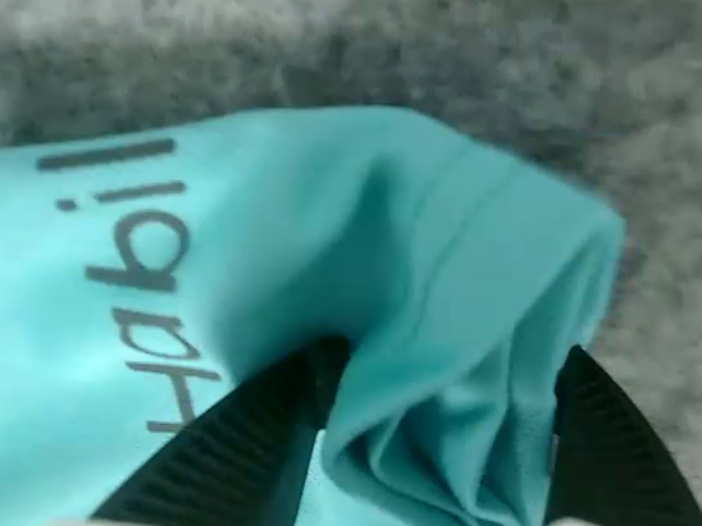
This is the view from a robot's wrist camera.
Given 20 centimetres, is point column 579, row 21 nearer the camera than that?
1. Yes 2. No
1
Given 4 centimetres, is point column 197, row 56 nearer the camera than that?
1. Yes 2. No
2
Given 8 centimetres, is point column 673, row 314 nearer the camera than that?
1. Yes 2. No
2
